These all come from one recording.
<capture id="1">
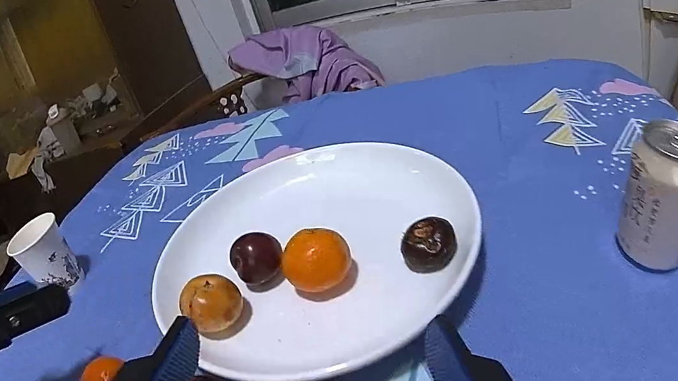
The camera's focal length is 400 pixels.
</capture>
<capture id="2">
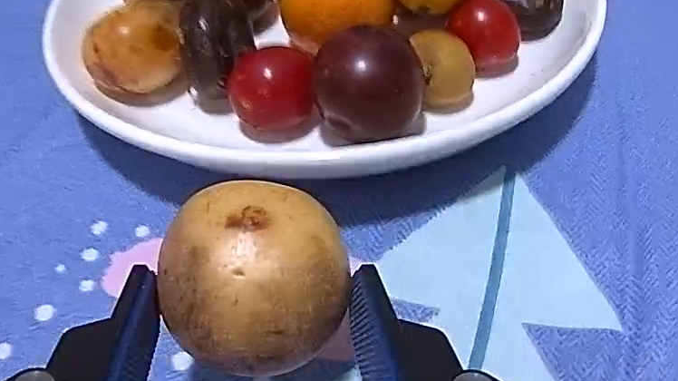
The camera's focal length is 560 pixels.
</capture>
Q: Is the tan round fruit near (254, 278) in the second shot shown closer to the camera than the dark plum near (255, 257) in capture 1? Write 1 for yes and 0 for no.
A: 1
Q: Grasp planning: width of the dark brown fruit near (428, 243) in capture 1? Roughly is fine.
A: 4 centimeters
